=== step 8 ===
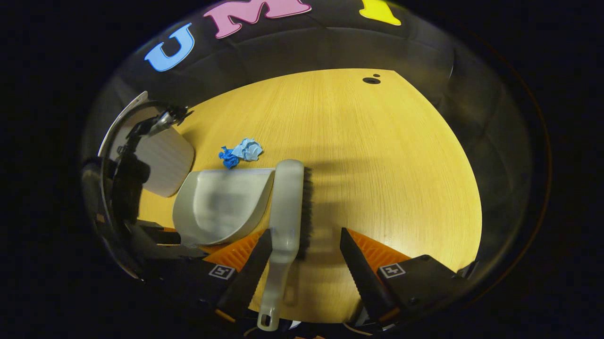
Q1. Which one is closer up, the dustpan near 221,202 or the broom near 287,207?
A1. the broom

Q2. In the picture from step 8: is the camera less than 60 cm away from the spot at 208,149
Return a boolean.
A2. true

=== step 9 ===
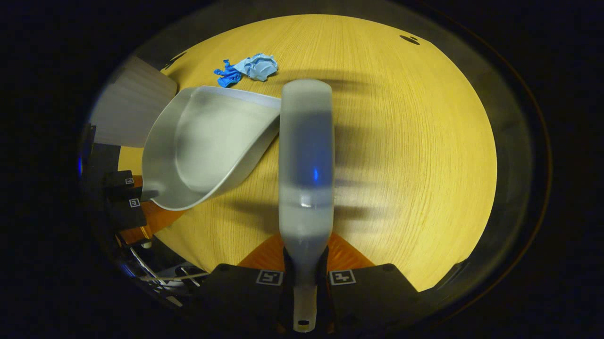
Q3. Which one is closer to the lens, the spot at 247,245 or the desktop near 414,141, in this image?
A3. the desktop near 414,141

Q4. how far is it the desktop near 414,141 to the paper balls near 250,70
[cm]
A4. 21.6 cm

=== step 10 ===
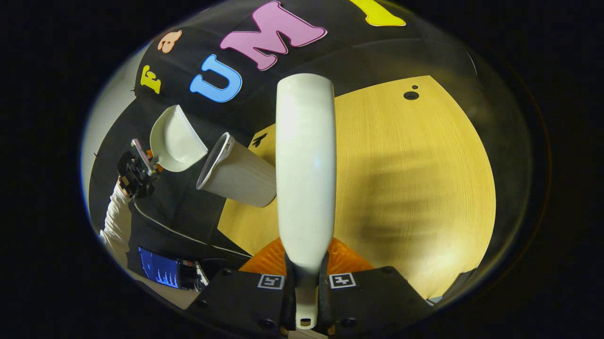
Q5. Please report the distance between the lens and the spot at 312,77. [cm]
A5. 7.7 cm

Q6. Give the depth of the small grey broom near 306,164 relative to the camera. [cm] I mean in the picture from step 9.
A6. 8.1 cm

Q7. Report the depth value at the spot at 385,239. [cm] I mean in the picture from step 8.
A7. 15.7 cm

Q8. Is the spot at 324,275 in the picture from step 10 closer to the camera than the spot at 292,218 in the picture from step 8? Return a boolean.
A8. true

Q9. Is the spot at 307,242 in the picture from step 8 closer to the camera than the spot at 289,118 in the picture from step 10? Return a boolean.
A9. false

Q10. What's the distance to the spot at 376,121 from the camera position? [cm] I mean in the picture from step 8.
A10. 26.0 cm

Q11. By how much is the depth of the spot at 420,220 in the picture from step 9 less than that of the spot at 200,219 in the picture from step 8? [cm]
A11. 10.0 cm

